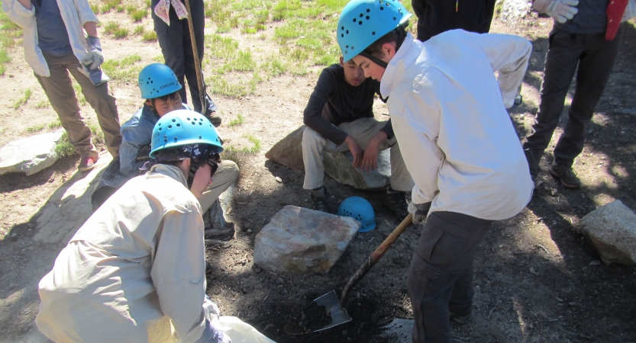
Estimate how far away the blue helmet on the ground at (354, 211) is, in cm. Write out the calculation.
Edge pixels: (343, 200), (375, 227)
True span ≈ 34.5 cm
Span in pixels = √((375 - 343)² + (227 - 200)²) = 42 px
Focal length ≈ 420 px
Distance = focal length · true span / span in pixels = 420 · 34.5 / 42 = 345.0 cm
